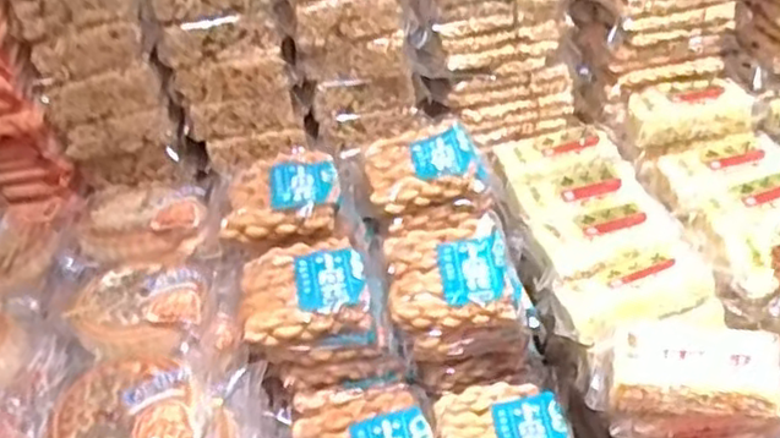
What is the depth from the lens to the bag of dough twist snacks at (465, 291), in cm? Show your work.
Edge pixels: (456, 213), (456, 390)
Real size parallel to the image plane ≈ 11.5 cm
Apparent size = 390 − 213 = 177 px
Focal length ≈ 820 px
Distance = focal length × real size / apparent size = 820 × 11.5 / 177 = 53.3 cm
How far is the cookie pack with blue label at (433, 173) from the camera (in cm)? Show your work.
Edge pixels: (363, 176), (483, 159)
Real size parallel to the image plane ≈ 8.5 cm
Apparent size = √((483 − 363)² + (176 − 159)²) = 121 px
Distance = focal length × real size / apparent size = 820 × 8.5 / 121 = 57.6 cm
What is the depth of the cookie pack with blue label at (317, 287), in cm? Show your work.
Edge pixels: (240, 292), (372, 292)
Real size parallel to the image plane ≈ 8.2 cm
Apparent size = 372 − 240 = 132 px
Distance = focal length × real size / apparent size = 820 × 8.2 / 132 = 50.9 cm
